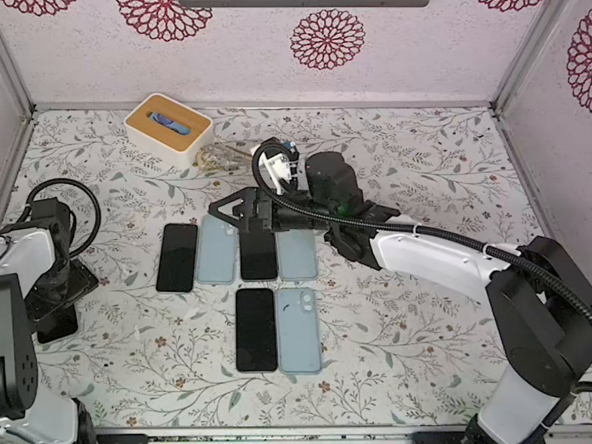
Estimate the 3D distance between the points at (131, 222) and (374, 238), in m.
0.557
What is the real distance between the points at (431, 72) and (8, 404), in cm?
110.7
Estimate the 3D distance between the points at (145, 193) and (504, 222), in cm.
75.4
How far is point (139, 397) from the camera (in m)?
0.817
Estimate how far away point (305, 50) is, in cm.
117.3
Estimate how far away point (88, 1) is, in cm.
105.6
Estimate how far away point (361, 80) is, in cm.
123.9
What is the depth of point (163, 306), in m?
0.919
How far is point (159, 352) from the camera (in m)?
0.866
